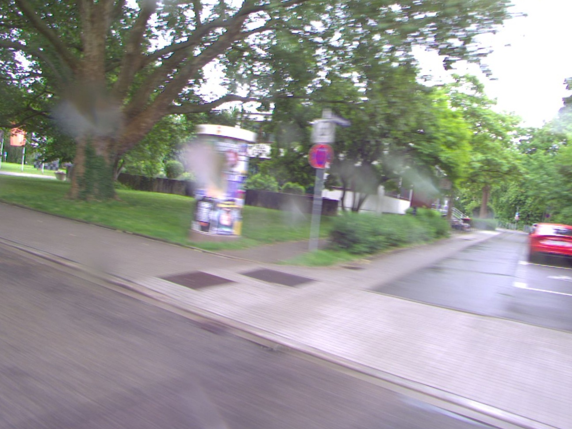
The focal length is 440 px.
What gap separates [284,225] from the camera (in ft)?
62.7

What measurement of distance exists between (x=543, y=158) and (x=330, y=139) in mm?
38604

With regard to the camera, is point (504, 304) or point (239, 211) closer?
point (504, 304)

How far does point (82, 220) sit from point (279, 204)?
21.1 m

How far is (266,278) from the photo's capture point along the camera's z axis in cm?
808

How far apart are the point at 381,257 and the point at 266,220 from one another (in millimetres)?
8463

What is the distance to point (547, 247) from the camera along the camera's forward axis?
14.7m

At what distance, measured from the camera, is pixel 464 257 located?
594 inches

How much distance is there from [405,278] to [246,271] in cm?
353

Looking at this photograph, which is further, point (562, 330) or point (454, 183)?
point (454, 183)

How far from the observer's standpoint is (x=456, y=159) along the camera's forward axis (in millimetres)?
20479

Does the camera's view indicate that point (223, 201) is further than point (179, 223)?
No

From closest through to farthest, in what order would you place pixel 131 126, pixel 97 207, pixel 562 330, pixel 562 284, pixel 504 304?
1. pixel 562 330
2. pixel 504 304
3. pixel 562 284
4. pixel 97 207
5. pixel 131 126

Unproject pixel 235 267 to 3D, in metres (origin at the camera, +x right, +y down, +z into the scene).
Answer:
(-0.98, 1.01, 8.73)

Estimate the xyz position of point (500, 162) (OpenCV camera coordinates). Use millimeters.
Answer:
(16235, -3831, 32056)

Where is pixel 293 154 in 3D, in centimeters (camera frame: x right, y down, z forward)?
(55, -383, 2865)

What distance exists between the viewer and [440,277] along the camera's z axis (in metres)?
9.98

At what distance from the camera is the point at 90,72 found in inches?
636

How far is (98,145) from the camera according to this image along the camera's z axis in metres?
16.1

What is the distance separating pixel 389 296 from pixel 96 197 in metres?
12.2

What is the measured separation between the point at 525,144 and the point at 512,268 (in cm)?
4137

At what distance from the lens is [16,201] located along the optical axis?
1543 centimetres

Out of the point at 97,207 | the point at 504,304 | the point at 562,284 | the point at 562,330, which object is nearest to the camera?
the point at 562,330
